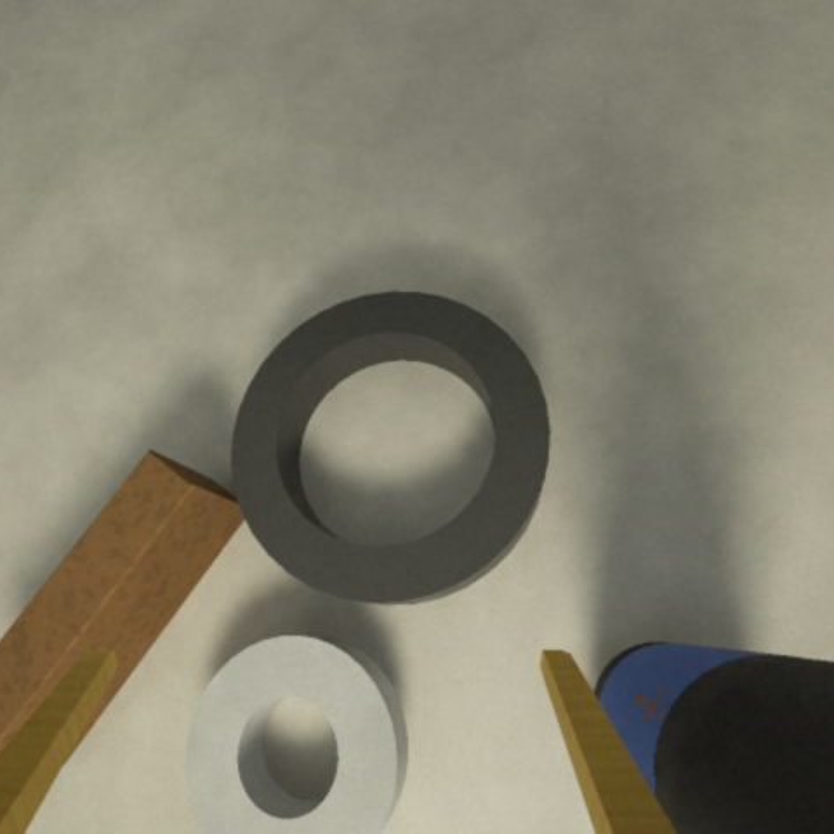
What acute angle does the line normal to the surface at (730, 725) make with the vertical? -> 72 deg
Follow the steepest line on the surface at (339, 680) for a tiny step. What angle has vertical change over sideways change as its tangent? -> 0 deg
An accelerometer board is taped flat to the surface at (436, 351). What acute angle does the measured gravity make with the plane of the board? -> 1 deg
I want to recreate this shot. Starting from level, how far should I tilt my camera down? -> 68 deg
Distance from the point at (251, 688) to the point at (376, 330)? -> 13 centimeters
